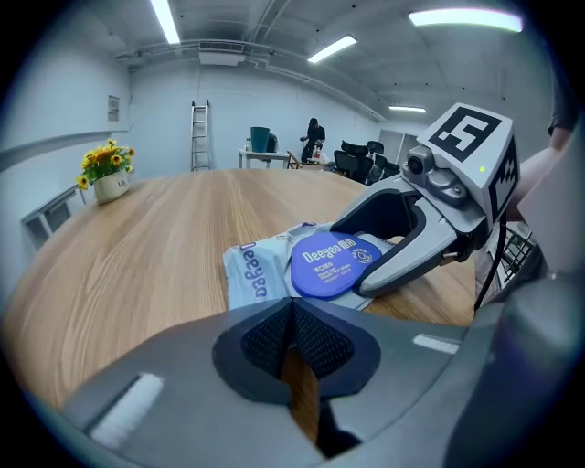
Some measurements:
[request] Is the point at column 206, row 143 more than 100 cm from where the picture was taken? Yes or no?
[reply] yes
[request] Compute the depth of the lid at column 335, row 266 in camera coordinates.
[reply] The depth is 11.8 cm.
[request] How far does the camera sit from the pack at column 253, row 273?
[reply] Depth: 11.1 cm.
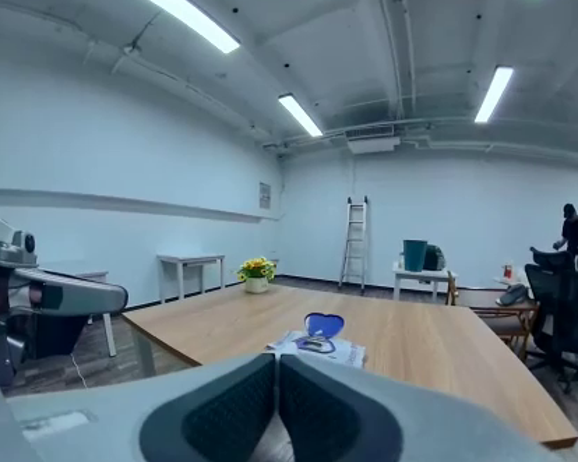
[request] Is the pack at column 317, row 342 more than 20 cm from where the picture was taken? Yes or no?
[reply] yes
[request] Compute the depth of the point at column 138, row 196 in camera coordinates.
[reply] The depth is 223.4 cm.
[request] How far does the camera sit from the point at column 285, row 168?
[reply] Depth: 513.2 cm.
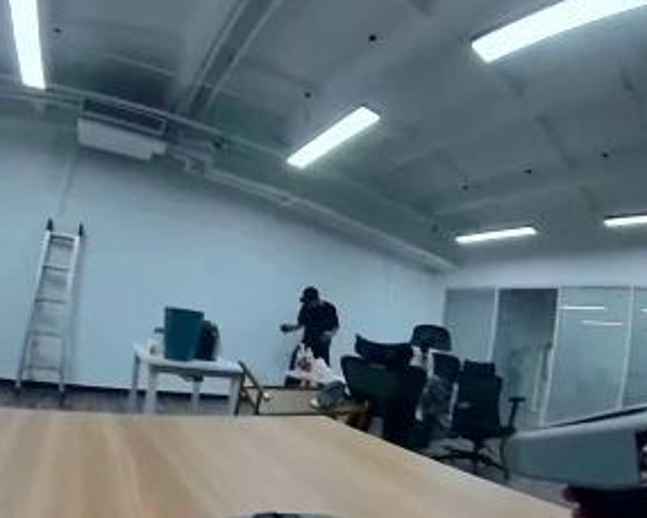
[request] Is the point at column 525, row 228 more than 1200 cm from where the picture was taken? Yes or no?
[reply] no
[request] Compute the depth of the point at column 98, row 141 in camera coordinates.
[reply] The depth is 333.5 cm.
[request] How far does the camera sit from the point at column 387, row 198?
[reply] Depth: 515.1 cm.
